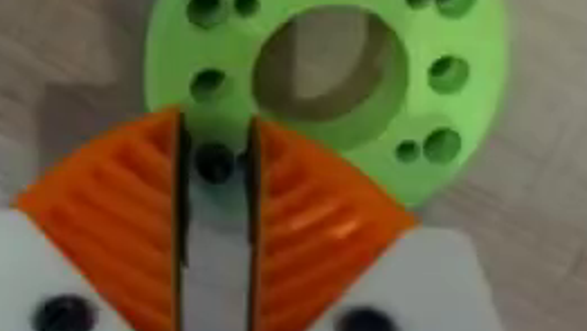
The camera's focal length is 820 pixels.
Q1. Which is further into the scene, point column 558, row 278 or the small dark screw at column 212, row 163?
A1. point column 558, row 278

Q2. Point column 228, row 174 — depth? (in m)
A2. 0.211 m

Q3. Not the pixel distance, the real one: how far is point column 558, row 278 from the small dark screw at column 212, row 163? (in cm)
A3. 11.4 cm

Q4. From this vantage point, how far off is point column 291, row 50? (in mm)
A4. 208 mm

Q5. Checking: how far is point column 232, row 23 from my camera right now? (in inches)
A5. 8.0 in

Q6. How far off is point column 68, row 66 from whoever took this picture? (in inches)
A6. 8.1 in

